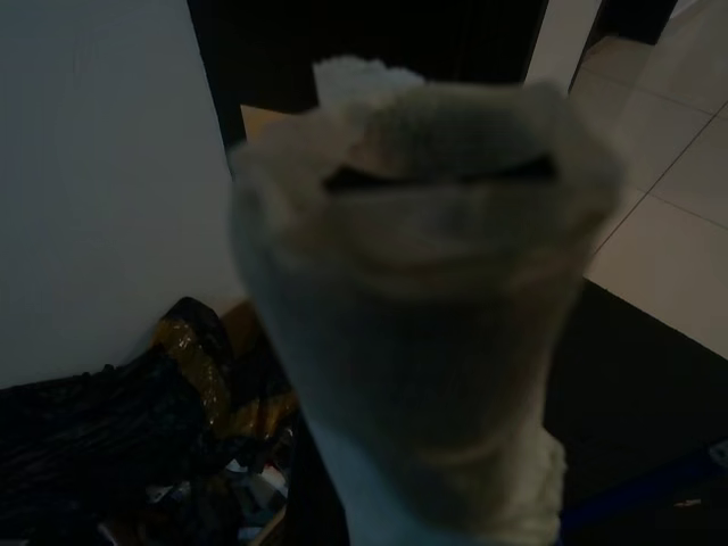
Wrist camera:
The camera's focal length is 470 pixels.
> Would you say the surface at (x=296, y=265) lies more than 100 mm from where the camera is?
no
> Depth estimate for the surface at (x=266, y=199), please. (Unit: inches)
~2.8 in
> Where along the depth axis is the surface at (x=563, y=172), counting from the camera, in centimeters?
~7.2 cm
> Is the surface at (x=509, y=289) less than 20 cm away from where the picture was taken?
yes
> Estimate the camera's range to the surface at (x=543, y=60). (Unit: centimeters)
~85.9 cm
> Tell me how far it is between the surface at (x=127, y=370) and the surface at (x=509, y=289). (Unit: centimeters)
~43.8 cm
